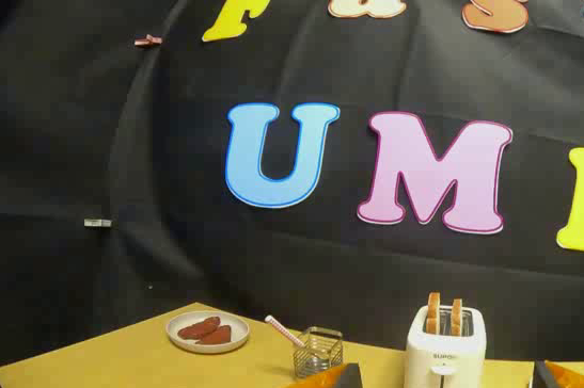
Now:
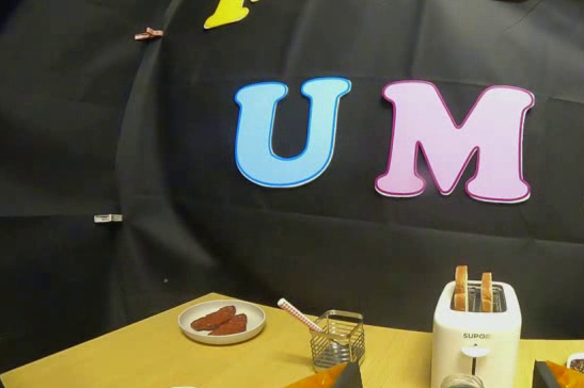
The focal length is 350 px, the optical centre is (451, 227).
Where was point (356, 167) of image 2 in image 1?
[340, 193]
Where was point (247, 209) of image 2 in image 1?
[233, 225]
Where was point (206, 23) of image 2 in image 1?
[204, 36]
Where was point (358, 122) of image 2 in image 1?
[344, 149]
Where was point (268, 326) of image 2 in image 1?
[251, 338]
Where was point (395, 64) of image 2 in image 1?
[383, 93]
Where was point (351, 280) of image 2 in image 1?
[330, 299]
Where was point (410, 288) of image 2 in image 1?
[385, 310]
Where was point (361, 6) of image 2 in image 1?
[354, 32]
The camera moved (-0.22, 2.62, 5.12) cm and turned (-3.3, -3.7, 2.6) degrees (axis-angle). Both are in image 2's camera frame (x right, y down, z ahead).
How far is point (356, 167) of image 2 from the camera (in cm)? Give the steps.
Match in image 1: (340, 193)
Lens distortion: too large to triangulate
Depth by eye ≈ 77.0 cm
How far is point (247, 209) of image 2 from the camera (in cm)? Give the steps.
Match in image 1: (233, 225)
Lens distortion: too large to triangulate
Depth by eye ≈ 80.1 cm
